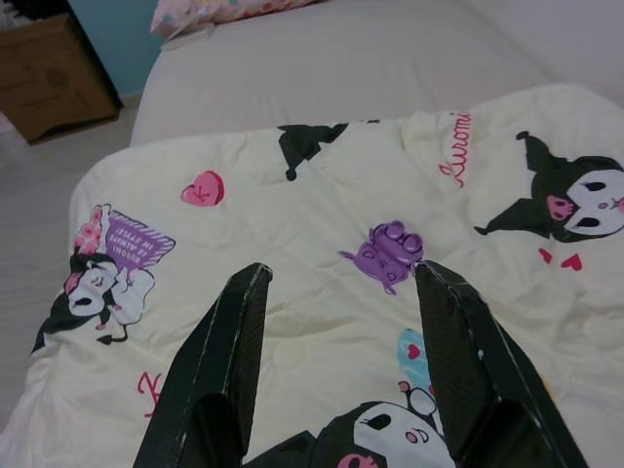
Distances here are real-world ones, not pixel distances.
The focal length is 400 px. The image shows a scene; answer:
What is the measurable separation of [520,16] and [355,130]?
0.553 m

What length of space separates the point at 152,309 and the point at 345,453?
0.925 feet

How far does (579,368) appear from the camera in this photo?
0.402 meters

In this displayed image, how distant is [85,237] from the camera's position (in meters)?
0.588

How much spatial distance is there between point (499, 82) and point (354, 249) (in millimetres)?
543

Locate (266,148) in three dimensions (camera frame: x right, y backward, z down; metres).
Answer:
(-0.081, -0.649, -0.140)

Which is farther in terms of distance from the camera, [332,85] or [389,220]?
[332,85]

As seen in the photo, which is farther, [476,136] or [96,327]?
[476,136]

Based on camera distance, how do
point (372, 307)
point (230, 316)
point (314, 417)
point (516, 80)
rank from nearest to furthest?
1. point (230, 316)
2. point (314, 417)
3. point (372, 307)
4. point (516, 80)

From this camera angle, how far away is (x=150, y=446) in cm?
6.0

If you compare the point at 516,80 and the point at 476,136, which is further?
the point at 516,80

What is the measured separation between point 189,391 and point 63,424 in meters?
0.447

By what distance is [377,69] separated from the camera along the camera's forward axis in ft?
2.947

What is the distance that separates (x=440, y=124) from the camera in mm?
662

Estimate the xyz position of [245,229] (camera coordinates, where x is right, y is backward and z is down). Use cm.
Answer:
(-10.0, -56.0, -0.7)

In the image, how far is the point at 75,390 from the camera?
431 millimetres

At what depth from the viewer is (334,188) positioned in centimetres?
59.5

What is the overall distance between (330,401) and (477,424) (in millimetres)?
346

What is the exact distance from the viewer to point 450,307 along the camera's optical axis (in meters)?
0.089

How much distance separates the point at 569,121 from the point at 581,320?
1.146 feet

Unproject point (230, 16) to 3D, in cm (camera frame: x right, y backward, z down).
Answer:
(-26.5, -122.1, -67.1)

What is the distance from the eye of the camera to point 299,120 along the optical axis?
0.763m

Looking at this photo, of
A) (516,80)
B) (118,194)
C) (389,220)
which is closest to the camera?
(389,220)
